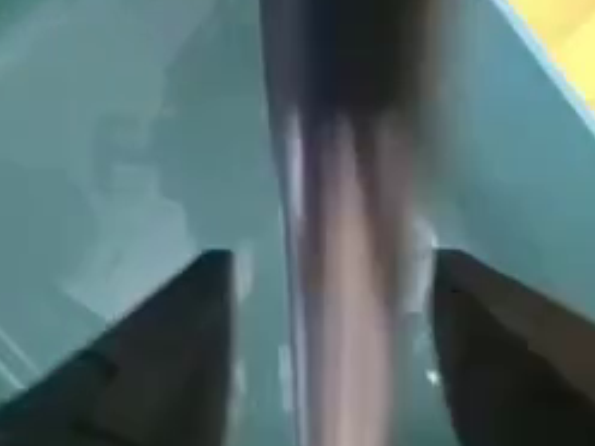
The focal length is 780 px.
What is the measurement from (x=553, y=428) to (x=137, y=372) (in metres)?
0.038

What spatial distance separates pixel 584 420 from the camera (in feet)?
0.223

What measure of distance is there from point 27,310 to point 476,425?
0.646ft

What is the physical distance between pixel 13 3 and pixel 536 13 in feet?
0.554

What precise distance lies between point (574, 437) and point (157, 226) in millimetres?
200

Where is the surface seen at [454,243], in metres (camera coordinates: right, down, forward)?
(0.052, 0.006, 0.265)

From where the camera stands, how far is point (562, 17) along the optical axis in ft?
0.850

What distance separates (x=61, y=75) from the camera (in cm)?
24.1

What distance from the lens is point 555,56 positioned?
262mm

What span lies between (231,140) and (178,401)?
0.619 feet

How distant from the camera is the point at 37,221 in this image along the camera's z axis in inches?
9.87

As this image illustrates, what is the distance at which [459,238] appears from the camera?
0.263 metres

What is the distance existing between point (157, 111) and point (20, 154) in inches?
1.81

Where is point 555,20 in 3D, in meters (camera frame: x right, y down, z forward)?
(0.086, -0.068, 0.259)

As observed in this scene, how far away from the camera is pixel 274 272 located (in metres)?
0.265

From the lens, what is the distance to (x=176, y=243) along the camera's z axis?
25.9cm

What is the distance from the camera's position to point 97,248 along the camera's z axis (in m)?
0.255

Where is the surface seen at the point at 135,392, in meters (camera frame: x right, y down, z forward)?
(-0.014, 0.014, 0.067)
